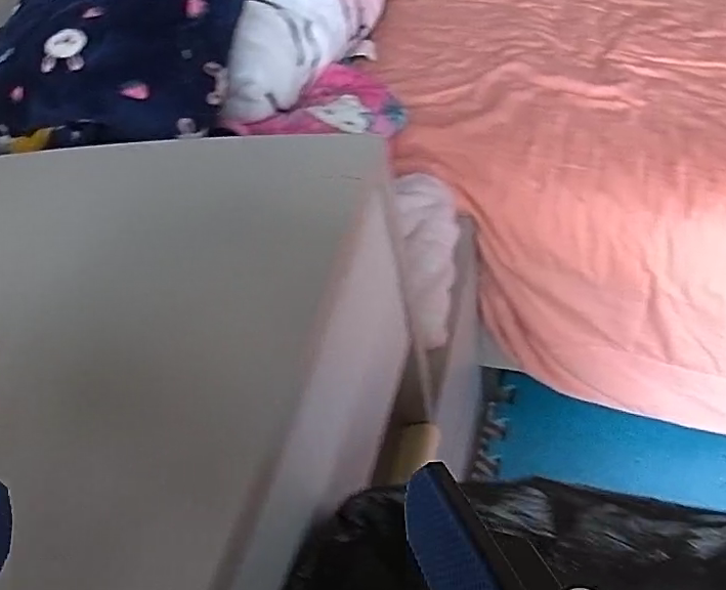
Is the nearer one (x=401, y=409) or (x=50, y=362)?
(x=50, y=362)

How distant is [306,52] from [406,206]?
0.221 metres

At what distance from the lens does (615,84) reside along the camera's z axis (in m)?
0.809

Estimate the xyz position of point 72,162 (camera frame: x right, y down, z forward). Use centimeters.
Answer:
(-20.3, -9.7, 40.7)

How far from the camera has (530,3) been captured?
0.991 metres

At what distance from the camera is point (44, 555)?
0.218 meters

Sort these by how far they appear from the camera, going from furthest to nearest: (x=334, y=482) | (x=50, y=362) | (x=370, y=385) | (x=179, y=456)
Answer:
(x=370, y=385), (x=334, y=482), (x=50, y=362), (x=179, y=456)

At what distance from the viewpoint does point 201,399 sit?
0.846ft

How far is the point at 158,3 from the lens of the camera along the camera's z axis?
1.624 ft

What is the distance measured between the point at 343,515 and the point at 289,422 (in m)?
0.083

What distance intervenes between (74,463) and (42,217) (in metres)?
0.196

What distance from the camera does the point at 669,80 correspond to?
802mm

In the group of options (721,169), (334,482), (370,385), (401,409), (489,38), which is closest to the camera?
(334,482)

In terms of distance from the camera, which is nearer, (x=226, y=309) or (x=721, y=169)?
(x=226, y=309)

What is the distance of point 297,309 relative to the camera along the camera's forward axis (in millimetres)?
282

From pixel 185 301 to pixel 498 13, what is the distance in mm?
893

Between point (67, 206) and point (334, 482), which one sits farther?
point (67, 206)

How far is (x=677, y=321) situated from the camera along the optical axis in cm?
74.9

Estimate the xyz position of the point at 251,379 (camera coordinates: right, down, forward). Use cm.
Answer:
(-4.7, 3.6, 26.2)

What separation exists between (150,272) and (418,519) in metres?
0.244

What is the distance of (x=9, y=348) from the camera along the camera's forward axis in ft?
0.977

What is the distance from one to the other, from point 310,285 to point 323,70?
21.08 inches

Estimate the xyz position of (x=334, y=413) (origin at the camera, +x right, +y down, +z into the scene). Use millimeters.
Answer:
(-13, 58, 307)
